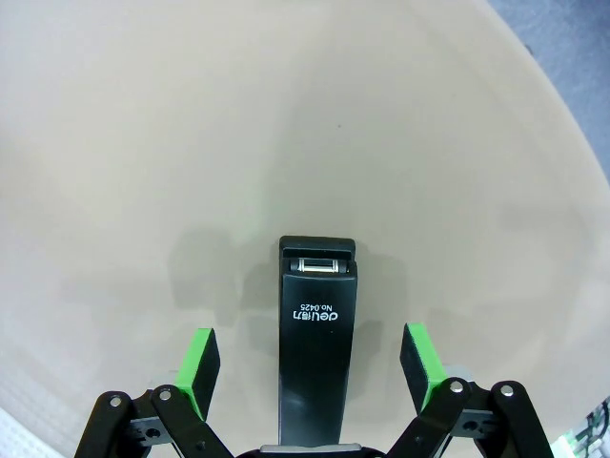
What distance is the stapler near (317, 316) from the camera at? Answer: Approximately 12.4 centimetres.
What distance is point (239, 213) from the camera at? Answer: Approximately 14.7 centimetres.
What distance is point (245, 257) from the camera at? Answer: Approximately 15.5 centimetres.
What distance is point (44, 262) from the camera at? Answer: Approximately 15.9 centimetres.
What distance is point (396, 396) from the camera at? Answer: Approximately 19.0 centimetres.
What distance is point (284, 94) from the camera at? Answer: Approximately 12.8 centimetres.
